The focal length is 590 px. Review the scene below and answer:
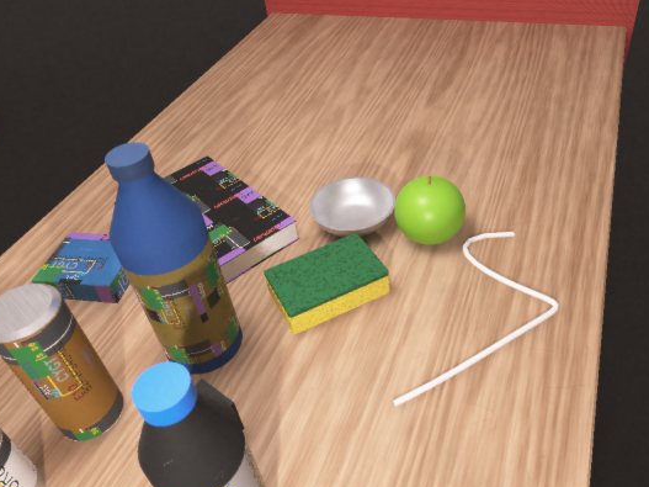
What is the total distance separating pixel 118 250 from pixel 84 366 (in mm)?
91

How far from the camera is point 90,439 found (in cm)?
47.1

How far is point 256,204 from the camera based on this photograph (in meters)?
0.641

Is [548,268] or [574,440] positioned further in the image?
[548,268]

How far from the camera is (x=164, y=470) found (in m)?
0.311

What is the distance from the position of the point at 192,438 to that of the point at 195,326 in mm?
172

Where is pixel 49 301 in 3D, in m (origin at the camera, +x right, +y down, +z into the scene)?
(-0.188, 0.040, 0.406)

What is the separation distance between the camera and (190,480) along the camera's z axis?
1.022 ft

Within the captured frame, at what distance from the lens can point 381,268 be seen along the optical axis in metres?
0.539

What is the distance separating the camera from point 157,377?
1.000 ft

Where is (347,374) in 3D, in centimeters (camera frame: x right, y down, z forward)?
(2.0, 11.0, 49.2)

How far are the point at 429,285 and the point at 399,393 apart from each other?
0.123m

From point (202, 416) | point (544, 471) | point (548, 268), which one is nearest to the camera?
point (202, 416)

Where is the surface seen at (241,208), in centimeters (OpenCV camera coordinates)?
(-8.9, -3.7, 63.8)

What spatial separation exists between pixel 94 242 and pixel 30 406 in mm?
184

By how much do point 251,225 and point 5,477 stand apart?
0.310 meters

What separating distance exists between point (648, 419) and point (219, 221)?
1076 millimetres

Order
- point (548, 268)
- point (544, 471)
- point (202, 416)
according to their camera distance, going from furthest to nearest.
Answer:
point (548, 268), point (544, 471), point (202, 416)

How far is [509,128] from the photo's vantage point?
2.418 feet

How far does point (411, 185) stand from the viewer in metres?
0.572

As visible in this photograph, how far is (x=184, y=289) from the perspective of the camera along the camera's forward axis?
44.6 centimetres
